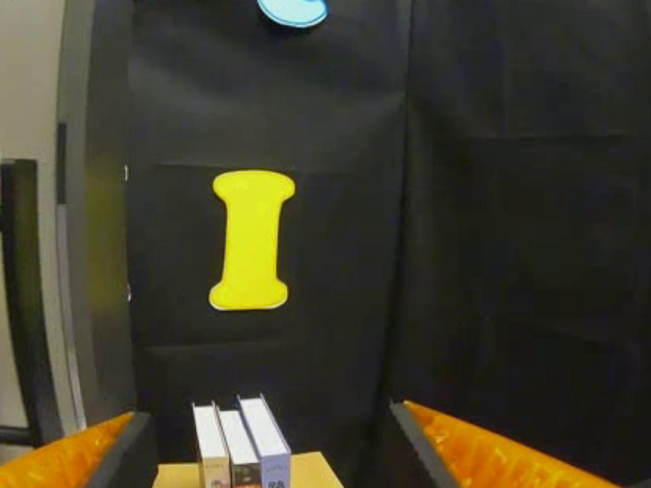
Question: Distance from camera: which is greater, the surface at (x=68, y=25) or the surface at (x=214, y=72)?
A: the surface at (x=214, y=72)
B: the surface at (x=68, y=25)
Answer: A

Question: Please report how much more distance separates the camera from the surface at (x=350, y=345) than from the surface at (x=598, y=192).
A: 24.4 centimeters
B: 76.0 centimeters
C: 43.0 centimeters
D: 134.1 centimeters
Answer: C

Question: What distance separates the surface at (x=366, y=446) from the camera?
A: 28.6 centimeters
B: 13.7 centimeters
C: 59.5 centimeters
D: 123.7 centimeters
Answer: D

